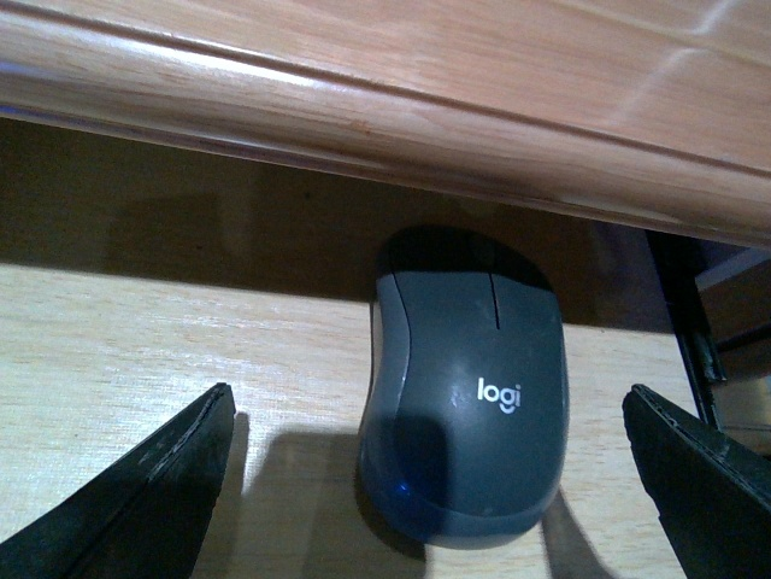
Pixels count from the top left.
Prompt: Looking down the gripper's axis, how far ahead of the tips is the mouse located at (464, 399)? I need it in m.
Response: 0.01 m.

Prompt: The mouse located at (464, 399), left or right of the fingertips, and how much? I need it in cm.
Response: 1 cm right.

